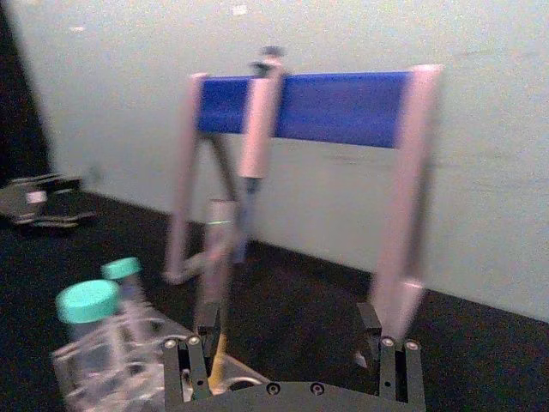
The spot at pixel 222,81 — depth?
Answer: about 411 mm
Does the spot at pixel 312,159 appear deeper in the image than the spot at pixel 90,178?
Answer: no
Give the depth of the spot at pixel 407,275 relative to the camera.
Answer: about 424 mm
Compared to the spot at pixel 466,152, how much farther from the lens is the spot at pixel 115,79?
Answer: about 308 mm
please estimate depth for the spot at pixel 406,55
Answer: about 387 mm
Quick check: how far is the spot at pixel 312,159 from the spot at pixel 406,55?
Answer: about 177 mm
